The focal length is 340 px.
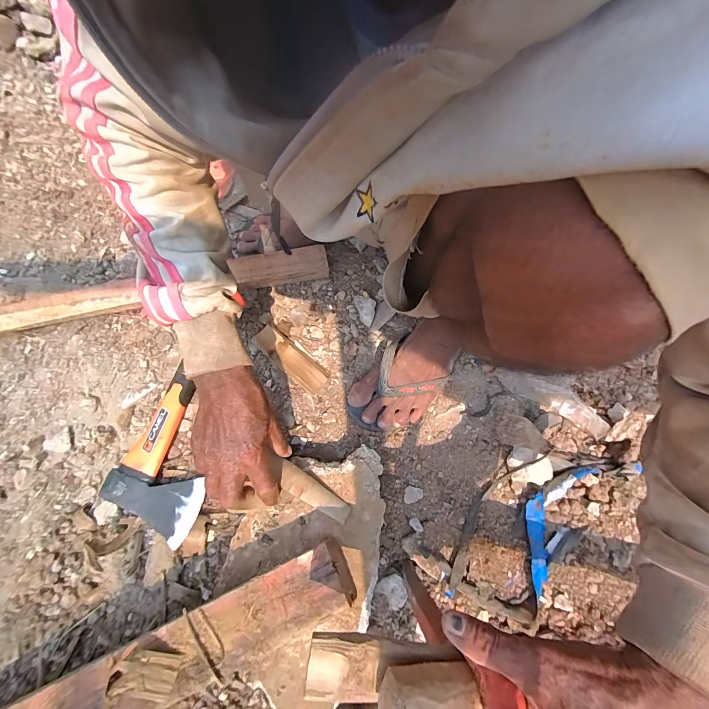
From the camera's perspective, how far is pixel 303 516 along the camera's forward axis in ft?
1.355

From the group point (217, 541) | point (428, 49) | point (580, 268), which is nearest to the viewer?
point (428, 49)

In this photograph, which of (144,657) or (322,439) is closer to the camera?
(144,657)

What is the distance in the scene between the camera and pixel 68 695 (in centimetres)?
33.1

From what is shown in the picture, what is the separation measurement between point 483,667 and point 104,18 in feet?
1.280

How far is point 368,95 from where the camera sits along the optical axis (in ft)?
0.327

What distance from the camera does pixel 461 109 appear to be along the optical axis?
106 millimetres

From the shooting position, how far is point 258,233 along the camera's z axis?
636 mm

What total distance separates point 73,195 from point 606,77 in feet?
3.334

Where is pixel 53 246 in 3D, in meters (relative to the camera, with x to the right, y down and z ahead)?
(-0.596, -0.213, 0.669)

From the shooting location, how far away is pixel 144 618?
41.8 cm

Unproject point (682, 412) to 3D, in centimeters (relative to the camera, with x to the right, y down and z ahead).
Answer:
(24.2, 4.3, 25.2)

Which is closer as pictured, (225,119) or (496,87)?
(496,87)

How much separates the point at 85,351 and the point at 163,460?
0.798 feet

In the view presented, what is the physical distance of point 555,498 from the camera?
468mm

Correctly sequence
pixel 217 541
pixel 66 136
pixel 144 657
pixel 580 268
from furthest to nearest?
pixel 66 136, pixel 217 541, pixel 144 657, pixel 580 268

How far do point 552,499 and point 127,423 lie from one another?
0.624 metres

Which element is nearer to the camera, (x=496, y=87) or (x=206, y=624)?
(x=496, y=87)

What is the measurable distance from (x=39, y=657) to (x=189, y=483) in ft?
0.848

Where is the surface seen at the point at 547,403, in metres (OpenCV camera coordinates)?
(0.289, 0.074, 0.510)

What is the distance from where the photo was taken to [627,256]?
0.338ft

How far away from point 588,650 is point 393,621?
0.265 m

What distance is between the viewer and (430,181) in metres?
0.111
